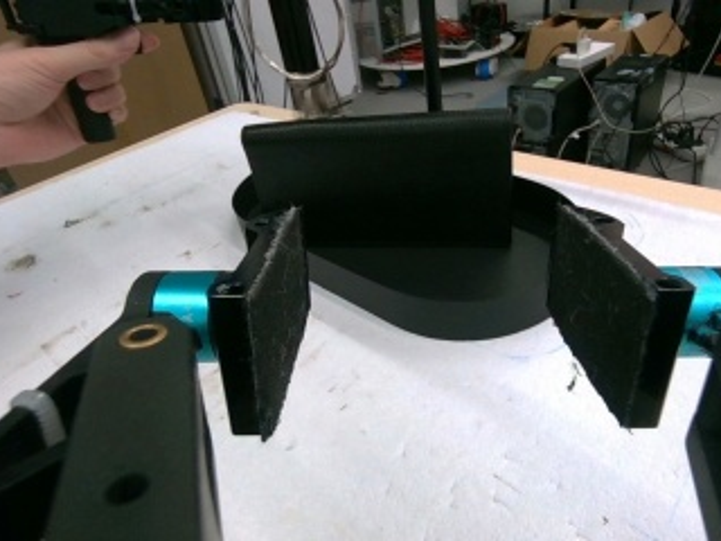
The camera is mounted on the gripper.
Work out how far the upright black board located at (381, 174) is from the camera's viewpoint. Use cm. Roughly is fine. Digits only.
34

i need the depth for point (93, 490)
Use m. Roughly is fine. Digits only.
0.05

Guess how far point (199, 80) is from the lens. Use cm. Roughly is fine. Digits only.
199

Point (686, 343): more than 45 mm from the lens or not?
Yes.

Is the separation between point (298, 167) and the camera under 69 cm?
Yes.

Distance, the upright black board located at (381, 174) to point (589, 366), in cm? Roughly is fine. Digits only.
26

